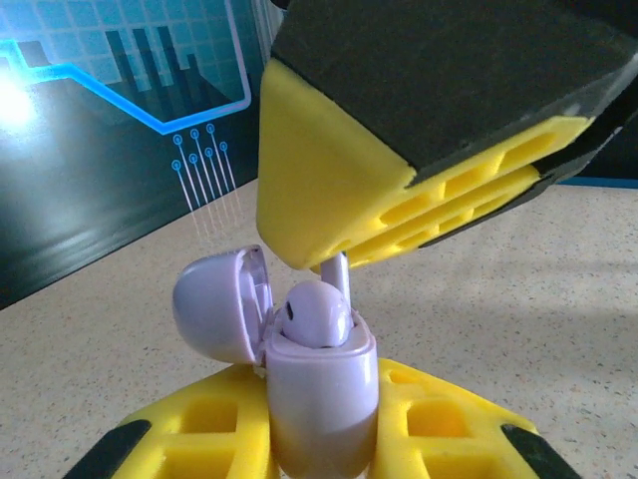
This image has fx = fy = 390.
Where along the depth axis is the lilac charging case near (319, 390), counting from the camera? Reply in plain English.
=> It's about 6.0 cm away.
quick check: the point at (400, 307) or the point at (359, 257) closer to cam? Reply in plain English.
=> The point at (359, 257) is the nearer one.
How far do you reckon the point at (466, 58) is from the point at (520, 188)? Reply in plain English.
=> I'd say 4.6 cm.
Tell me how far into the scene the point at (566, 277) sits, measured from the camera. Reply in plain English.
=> Around 36.5 cm.
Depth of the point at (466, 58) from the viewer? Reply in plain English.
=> It's about 5.7 cm away.
